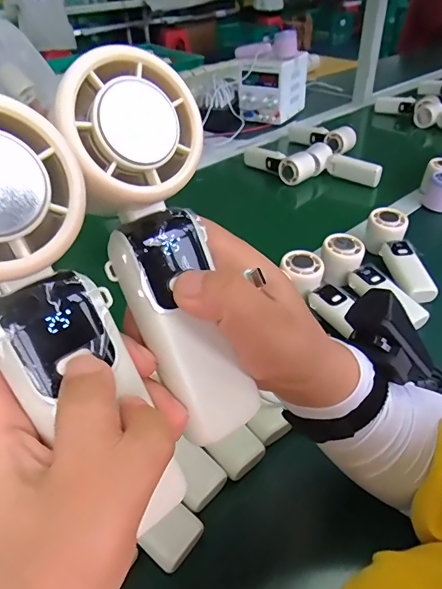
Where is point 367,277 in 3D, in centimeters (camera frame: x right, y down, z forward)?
(19.0, -2.3, 54.2)

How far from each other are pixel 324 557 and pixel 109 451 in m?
0.395

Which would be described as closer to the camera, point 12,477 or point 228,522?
point 12,477

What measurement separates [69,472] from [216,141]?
0.988m

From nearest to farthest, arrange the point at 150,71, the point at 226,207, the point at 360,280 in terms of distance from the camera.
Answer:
the point at 150,71 < the point at 360,280 < the point at 226,207

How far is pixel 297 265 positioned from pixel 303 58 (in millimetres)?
857

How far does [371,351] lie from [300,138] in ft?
2.892

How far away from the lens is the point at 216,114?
1099 mm

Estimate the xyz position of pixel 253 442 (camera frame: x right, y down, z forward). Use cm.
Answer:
(3.1, 13.9, 39.0)

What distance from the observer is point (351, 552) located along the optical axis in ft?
1.368

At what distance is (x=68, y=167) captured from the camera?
0.134 metres

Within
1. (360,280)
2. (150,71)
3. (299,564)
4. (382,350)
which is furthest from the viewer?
(360,280)

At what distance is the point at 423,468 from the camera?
11.60 inches

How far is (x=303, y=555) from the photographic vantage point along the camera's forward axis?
0.427 metres

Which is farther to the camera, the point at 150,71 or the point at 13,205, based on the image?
the point at 150,71

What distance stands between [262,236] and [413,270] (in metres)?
0.434

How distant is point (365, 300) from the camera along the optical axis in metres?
0.267

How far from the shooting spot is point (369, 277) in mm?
541

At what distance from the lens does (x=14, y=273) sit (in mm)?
127

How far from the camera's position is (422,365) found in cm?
27.4

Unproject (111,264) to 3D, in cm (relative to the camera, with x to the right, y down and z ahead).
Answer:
(-4.6, -1.3, 17.6)

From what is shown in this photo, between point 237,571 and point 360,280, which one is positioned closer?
point 237,571

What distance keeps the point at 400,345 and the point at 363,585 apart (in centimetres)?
14.6
